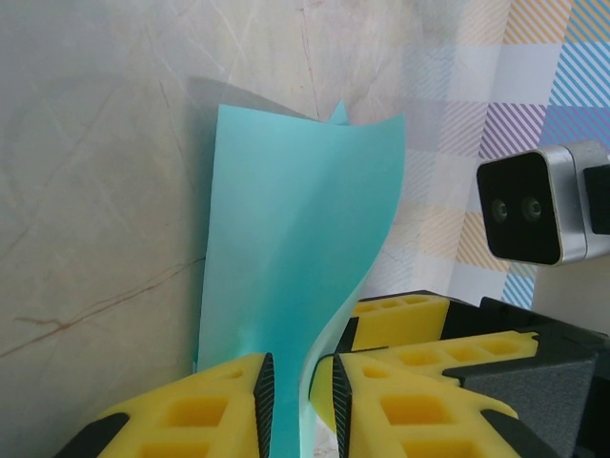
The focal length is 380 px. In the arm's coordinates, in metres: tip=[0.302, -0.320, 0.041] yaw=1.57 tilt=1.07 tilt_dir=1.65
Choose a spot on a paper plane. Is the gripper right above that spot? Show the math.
Paper plane: pixel (296, 239)
Where the gripper would land: (247, 350)
Offset right in the image ≈ 0.024 m
Offset up in the image ≈ 0.024 m
Image right, in the arm's axes = (cos(yaw), sin(yaw)) = (cos(1.57), sin(1.57)) = (0.001, 1.000)
Image up, in the arm's axes = (-sin(yaw), cos(yaw)) = (-1.000, 0.001)
Move = offset right × image right + offset up × image up = 0.024 × (0.001, 1.000) + 0.024 × (-1.000, 0.001) = (-0.024, 0.024) m
New position = tip + move = (0.302, -0.320) + (-0.024, 0.024) = (0.278, -0.296) m
Distance to move = √((-0.024)² + 0.024²) = 0.034 m
Lined up (within 0.02 m)? 0.034 ≥ 0.02, so no
